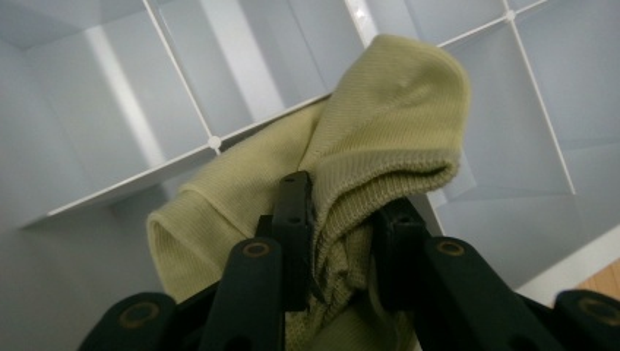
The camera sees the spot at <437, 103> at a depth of 9 cm.
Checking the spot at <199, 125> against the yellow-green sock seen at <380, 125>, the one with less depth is the yellow-green sock seen at <380, 125>.
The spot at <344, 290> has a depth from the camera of 9 cm.
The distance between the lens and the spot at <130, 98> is 14 cm.
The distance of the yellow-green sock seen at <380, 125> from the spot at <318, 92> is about 7 cm.
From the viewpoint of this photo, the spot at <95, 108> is 14 cm away.
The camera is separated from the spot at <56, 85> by 13 cm.
